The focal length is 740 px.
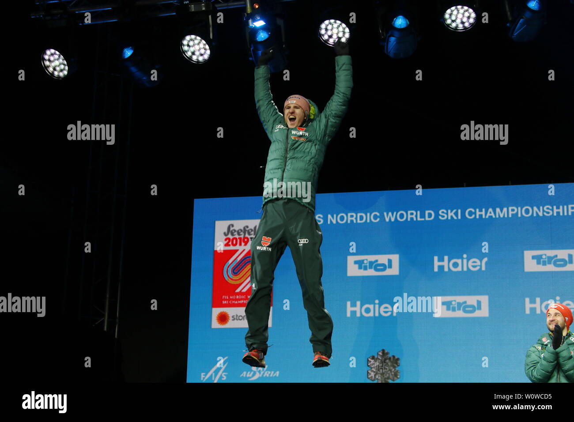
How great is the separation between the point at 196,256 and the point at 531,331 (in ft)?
10.1

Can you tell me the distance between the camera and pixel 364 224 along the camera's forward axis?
6695 mm

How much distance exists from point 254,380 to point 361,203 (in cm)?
186

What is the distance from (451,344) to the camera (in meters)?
6.28

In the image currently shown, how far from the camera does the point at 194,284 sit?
6.95 metres

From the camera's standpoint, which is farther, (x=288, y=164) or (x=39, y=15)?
(x=39, y=15)

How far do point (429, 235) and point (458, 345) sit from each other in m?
0.99

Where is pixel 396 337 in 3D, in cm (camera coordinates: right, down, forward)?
(94, 109, 636)

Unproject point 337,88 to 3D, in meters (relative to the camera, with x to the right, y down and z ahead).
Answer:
(0.36, -0.86, 5.21)

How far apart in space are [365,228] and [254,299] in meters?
2.13

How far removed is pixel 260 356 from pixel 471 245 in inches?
102

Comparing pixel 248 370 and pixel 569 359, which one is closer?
pixel 569 359

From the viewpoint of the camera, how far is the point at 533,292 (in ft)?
20.4

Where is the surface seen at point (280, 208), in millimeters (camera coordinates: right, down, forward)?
(-43, -19, 4941)

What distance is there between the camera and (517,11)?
5.66m

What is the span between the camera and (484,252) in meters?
6.40

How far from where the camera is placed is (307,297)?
15.8 feet

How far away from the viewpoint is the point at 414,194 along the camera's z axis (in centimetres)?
670

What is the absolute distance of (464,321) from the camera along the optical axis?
20.7 feet

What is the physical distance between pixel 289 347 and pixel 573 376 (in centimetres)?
238

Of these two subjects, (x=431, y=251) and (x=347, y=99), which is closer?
(x=347, y=99)
